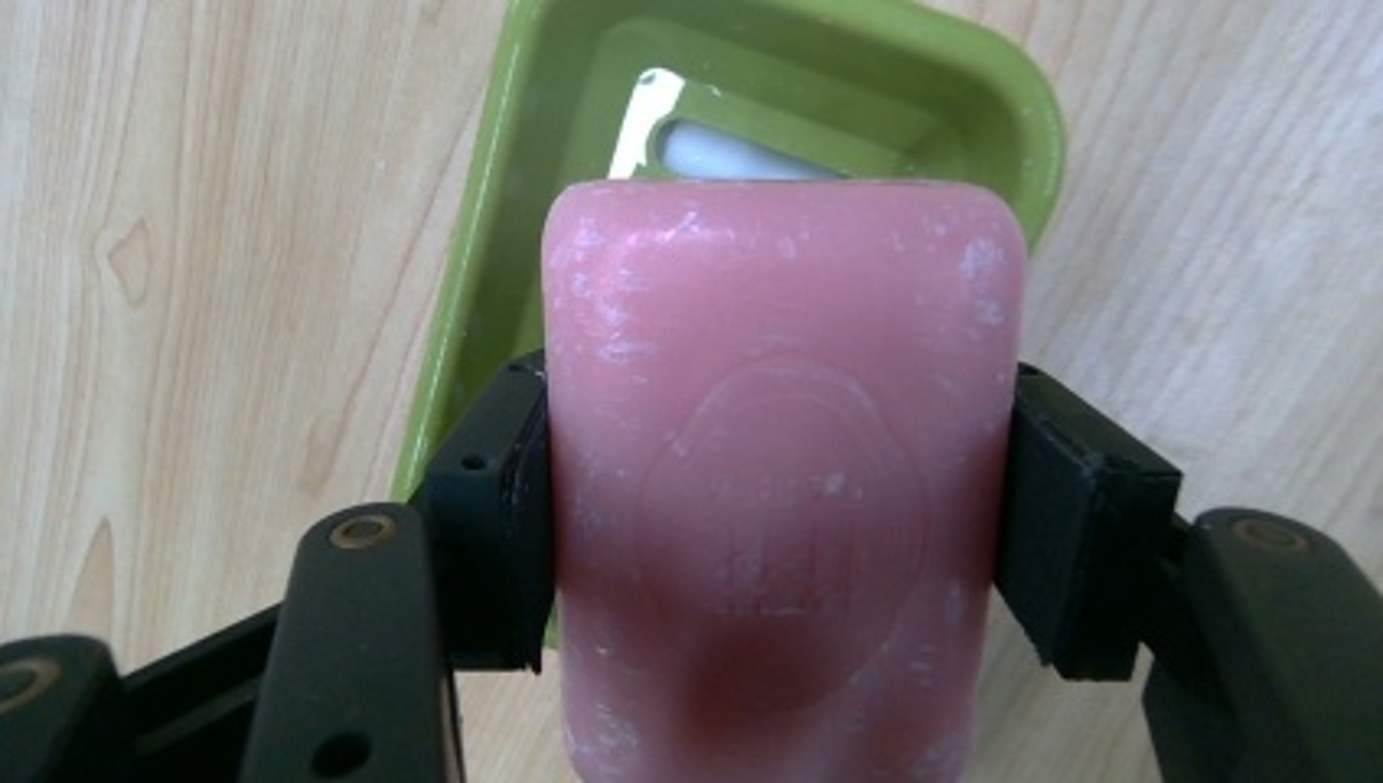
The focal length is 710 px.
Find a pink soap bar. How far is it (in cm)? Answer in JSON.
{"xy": [784, 314], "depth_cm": 7.2}
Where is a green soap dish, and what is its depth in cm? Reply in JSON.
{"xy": [875, 89], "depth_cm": 12.3}
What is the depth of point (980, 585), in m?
0.08
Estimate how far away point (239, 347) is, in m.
0.17
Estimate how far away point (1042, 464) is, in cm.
7.6
